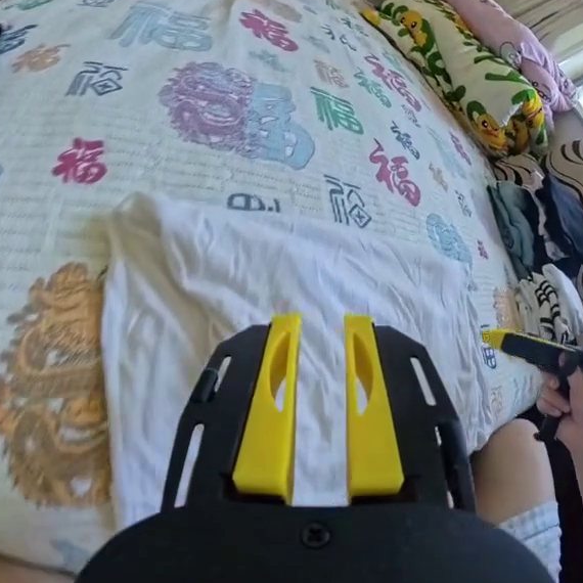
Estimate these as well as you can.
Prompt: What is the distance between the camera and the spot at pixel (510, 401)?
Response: about 18.3 in

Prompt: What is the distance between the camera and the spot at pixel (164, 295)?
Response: about 8.5 in

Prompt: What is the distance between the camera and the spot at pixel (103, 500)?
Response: about 5.3 in

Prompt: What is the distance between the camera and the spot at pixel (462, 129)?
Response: about 39.7 in

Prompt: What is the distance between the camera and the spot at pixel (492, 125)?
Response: about 35.8 in

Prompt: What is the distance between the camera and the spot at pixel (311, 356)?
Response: about 10.5 in

